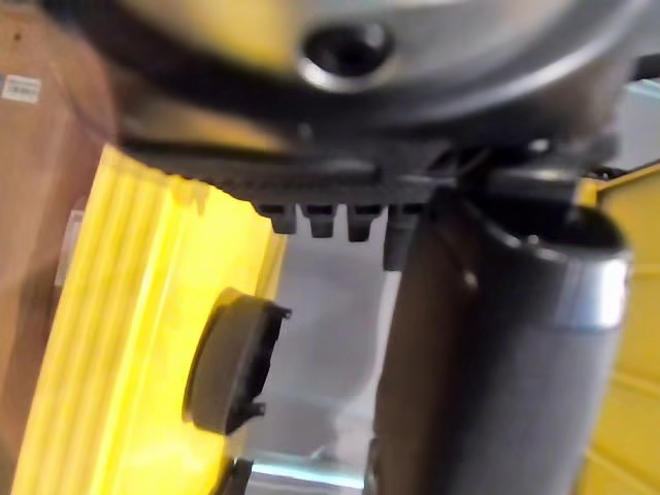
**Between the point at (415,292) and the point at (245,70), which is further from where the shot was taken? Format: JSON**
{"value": "point at (415,292)"}

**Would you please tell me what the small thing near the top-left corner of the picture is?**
It is a white label with dark markings on a brown surface.

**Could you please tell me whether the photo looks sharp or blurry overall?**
Blurry overall

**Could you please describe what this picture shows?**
A blurry close-up shows dark, shiny equipment at the top and a dark cylindrical object on the right, with a bright yellow ribbed object, a black curved piece and a brown surface on the left.

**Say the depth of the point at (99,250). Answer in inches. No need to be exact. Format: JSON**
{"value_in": 6}

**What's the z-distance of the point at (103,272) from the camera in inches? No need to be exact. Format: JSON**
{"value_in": 6}

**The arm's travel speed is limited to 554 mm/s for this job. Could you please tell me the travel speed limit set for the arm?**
554 mm/s

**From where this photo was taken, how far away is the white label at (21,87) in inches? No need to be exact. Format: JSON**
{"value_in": 12}

